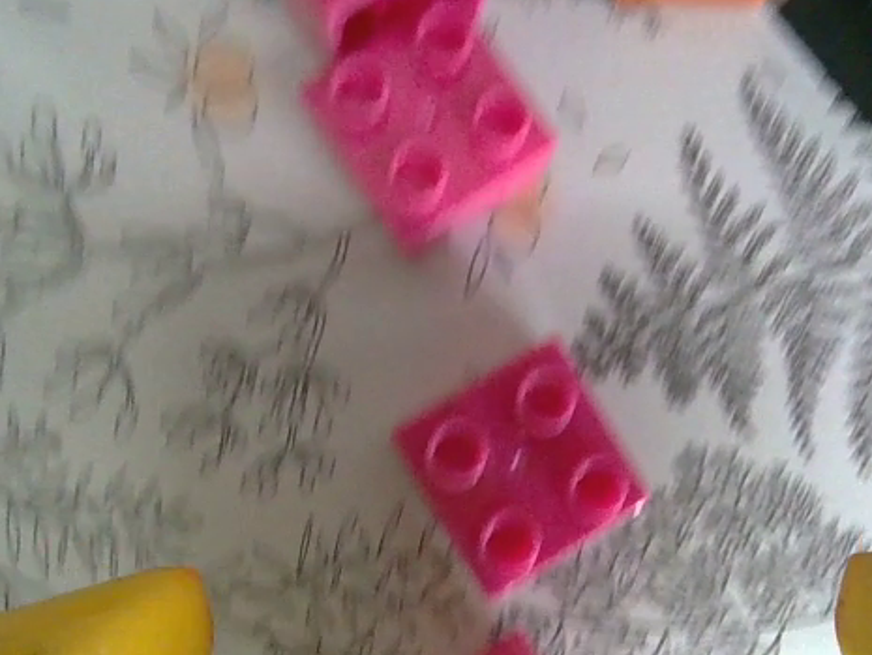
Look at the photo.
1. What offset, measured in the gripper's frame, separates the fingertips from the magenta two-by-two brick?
Left: 0.000 meters, up: 0.001 meters and forward: 0.026 meters
